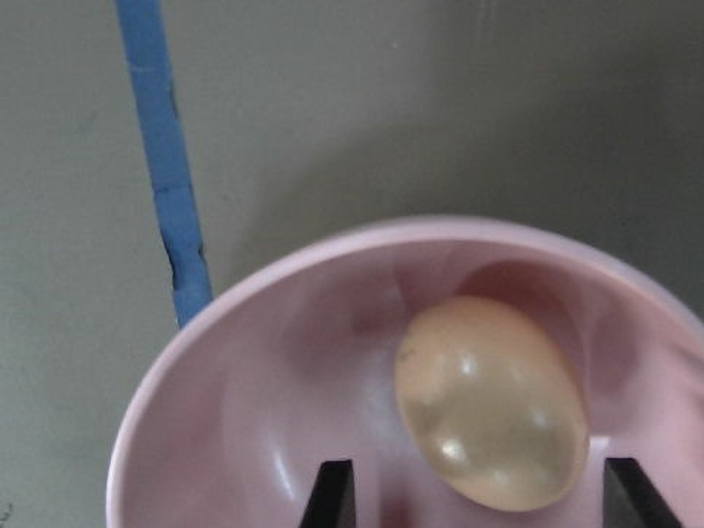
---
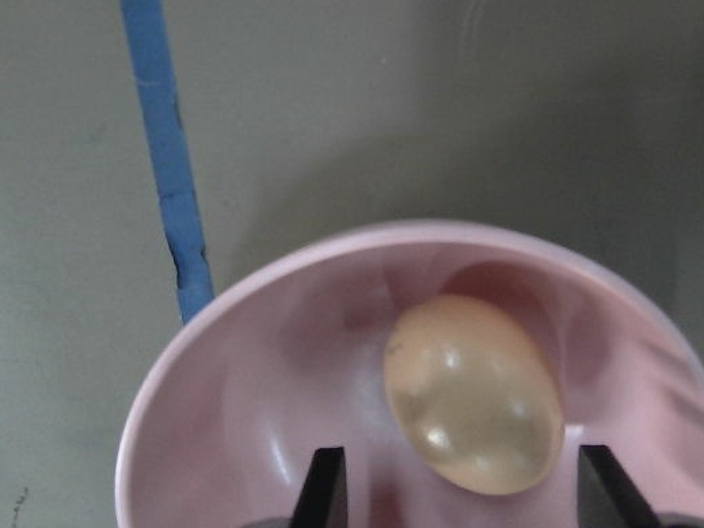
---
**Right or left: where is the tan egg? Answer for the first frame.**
right

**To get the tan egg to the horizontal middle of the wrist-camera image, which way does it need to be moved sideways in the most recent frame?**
left

